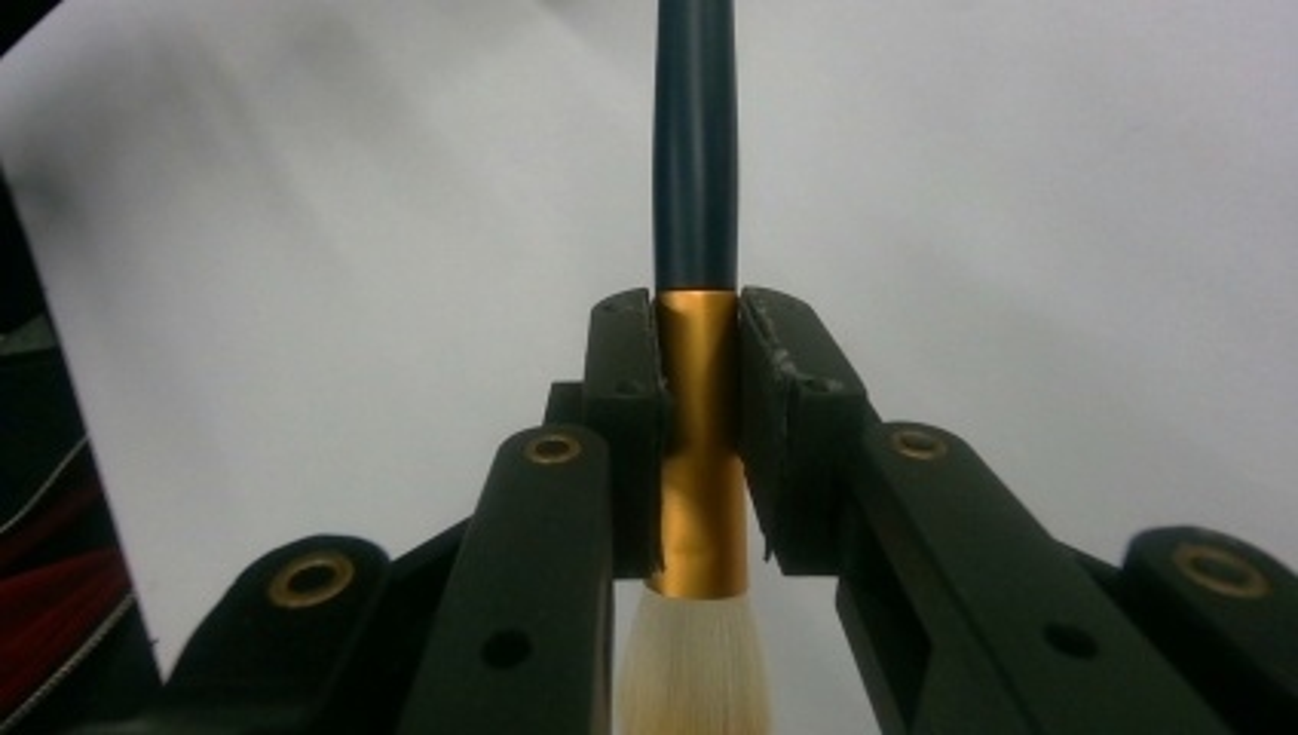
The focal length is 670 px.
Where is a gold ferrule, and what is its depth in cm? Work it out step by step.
Location: (705, 543)
Endpoints: (697, 292), (697, 598)
Size in pixels = 598 - 292 = 306 px
Real size ~ 4.0 cm
Distance from the camera = focal length * real size / size in pixels = 670 * 4.0 / 306 = 8.8 cm
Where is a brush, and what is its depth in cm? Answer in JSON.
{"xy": [690, 681], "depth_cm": 8.5}
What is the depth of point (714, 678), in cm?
8.6
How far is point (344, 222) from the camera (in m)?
0.267
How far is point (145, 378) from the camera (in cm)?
27.3
